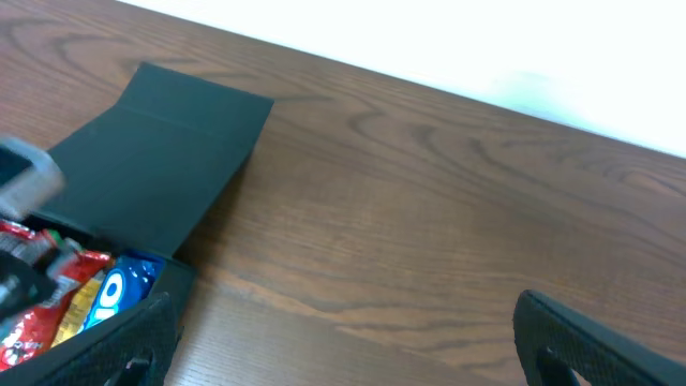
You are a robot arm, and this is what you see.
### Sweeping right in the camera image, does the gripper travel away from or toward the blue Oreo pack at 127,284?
away from

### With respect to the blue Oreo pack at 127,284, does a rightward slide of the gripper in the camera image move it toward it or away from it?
away from it

